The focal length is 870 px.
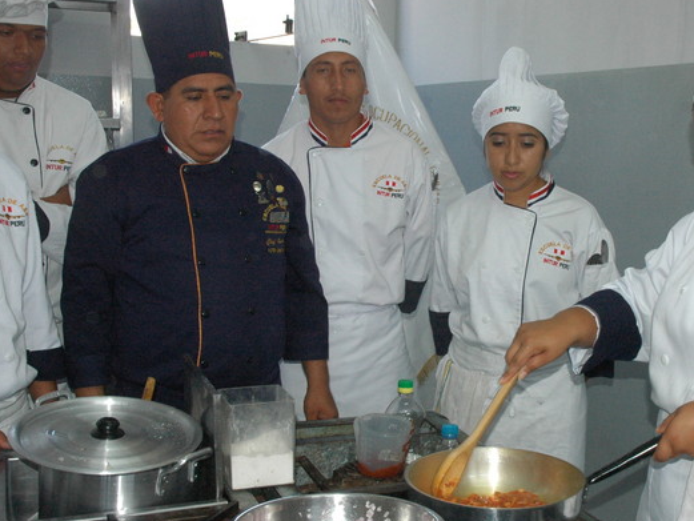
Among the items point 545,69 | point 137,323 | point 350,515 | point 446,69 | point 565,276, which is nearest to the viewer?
point 350,515

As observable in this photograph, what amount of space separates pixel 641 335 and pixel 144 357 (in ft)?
3.61

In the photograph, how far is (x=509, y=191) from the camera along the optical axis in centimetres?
264

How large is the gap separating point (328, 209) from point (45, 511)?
1623 mm

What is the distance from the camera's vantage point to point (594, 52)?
297 centimetres

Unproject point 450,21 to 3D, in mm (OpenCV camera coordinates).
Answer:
(499, -1139, 4161)

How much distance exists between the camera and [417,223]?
9.51 feet

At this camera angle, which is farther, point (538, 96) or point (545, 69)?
point (545, 69)

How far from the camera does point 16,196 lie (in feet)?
6.24

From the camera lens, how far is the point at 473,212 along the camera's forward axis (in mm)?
2734

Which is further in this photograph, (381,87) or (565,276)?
(381,87)

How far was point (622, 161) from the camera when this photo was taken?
2828 millimetres

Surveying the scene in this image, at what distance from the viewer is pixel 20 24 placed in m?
2.72

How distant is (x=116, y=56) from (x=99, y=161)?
74.4 inches

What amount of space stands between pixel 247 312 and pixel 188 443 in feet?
2.19

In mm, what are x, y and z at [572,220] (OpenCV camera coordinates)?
(676, -121, 2563)

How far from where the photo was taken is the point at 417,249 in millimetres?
2937

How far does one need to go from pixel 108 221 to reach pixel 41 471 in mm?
782

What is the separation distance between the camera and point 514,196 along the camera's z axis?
2640 mm

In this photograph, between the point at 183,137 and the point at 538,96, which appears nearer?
the point at 183,137

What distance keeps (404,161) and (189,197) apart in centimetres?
101

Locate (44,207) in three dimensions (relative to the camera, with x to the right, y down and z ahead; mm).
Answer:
(-899, -157, 2679)

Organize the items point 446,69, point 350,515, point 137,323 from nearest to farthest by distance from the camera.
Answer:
point 350,515, point 137,323, point 446,69
